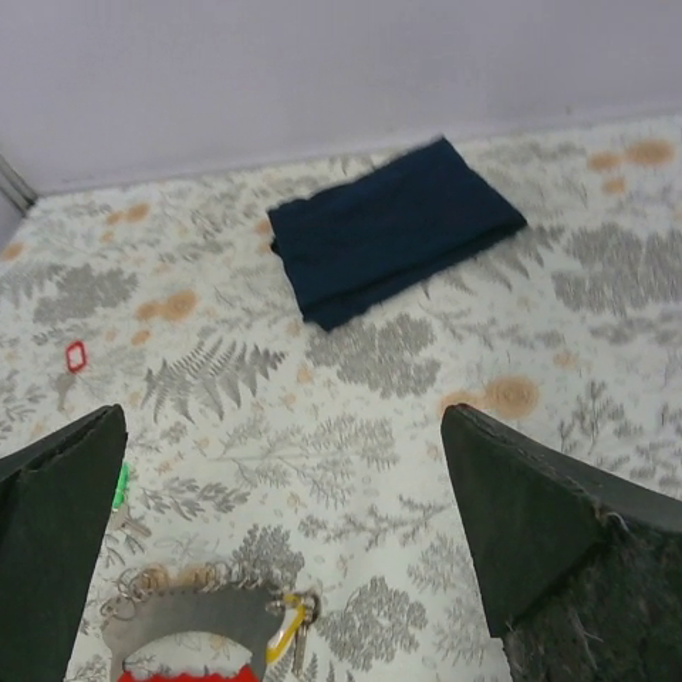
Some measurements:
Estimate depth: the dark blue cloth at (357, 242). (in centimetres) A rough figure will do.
Its depth is about 56 centimetres.

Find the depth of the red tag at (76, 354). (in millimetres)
Somewhere near 639 millimetres.

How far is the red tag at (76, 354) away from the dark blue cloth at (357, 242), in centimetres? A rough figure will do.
Close to 34 centimetres.

